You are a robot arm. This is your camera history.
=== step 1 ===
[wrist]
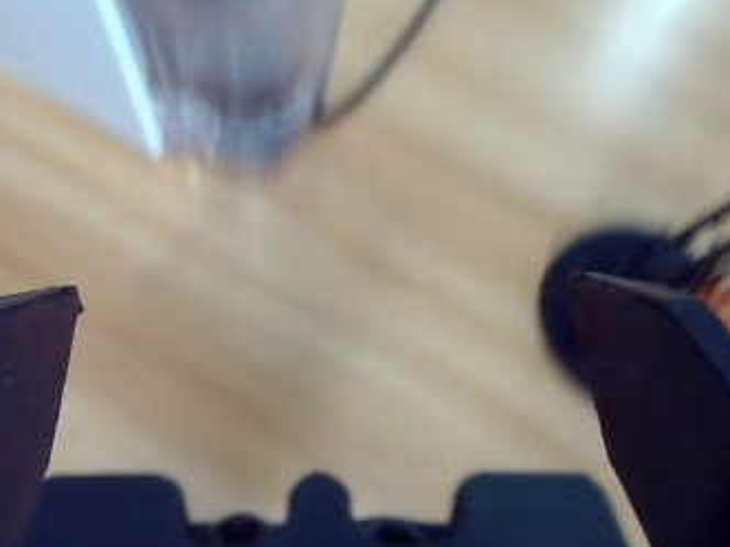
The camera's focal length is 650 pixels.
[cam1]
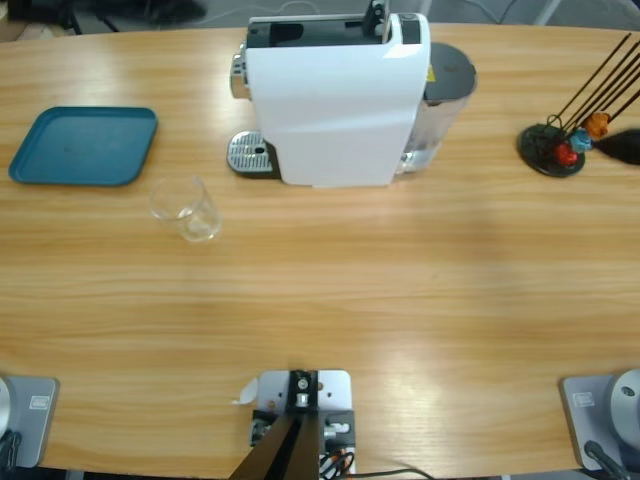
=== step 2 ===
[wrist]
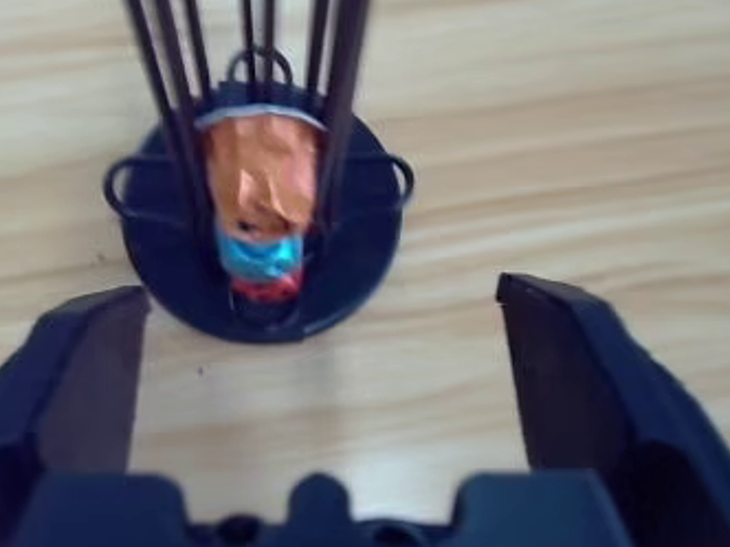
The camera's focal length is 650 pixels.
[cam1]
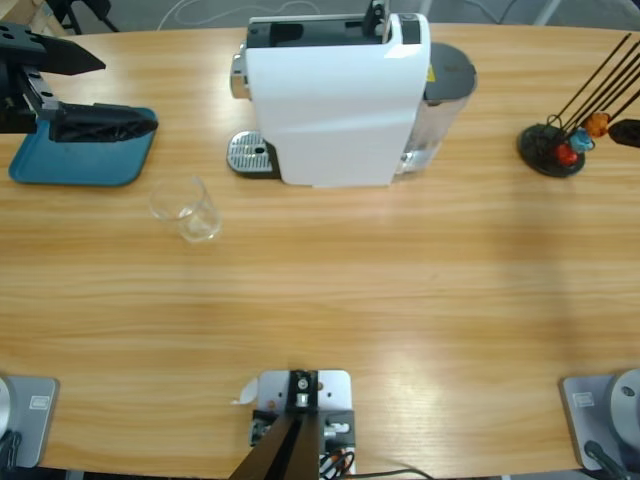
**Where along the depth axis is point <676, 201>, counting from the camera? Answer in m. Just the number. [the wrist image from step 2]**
0.295

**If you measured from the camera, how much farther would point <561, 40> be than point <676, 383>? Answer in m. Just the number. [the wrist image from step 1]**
0.347

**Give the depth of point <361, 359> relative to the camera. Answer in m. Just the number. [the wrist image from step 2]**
0.254

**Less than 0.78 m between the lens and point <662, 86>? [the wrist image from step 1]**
yep

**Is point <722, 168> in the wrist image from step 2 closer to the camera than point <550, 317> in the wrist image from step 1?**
yep

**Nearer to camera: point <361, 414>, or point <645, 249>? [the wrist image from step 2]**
point <361, 414>

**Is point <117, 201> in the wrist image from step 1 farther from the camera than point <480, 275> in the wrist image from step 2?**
yep

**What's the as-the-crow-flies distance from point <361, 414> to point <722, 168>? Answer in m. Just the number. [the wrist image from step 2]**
0.195

